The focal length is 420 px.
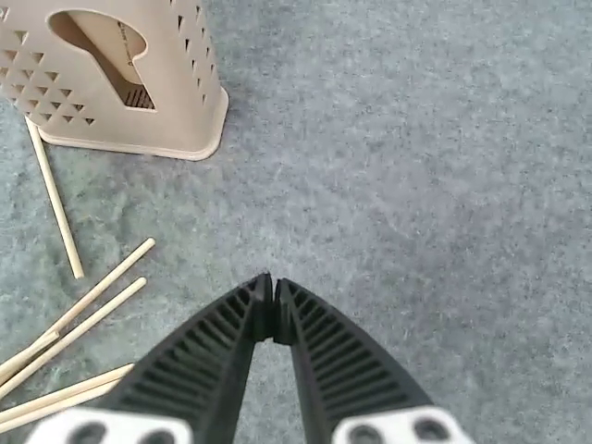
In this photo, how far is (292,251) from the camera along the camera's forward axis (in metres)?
0.297

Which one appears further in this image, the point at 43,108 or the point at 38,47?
the point at 43,108

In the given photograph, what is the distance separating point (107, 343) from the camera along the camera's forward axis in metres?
0.272

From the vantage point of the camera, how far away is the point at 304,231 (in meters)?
0.302

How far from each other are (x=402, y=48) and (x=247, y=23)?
5.47 inches

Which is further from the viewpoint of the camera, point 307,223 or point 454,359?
point 307,223

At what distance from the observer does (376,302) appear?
281 mm

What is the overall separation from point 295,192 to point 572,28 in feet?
0.961

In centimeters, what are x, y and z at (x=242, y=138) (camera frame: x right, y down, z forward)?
(-3.9, -6.2, 33.1)

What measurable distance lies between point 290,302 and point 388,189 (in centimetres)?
21.3

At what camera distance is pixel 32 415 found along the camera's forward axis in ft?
0.826

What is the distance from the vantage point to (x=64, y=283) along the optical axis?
0.287 metres

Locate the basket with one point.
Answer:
[139,102]

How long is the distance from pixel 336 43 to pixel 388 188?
0.472 ft

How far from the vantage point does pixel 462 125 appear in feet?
1.100

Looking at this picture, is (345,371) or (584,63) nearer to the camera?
(345,371)

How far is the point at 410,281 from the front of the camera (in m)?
0.286

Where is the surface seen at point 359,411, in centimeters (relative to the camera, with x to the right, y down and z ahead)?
(1.3, 3.8, 8.2)
